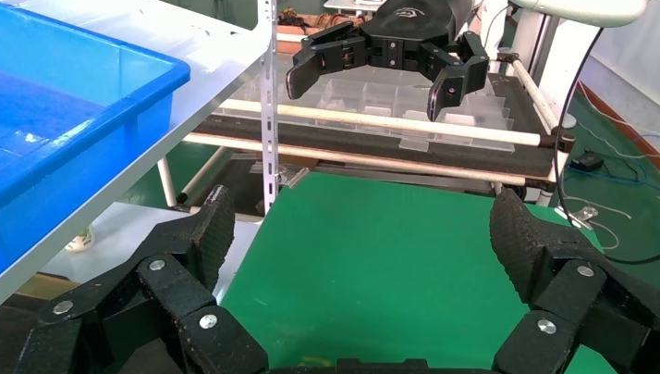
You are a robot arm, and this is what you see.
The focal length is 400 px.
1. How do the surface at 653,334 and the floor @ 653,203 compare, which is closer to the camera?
The surface at 653,334.
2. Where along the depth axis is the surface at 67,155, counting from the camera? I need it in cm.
24.3cm.
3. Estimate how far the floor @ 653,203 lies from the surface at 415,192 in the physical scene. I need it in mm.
2353mm.
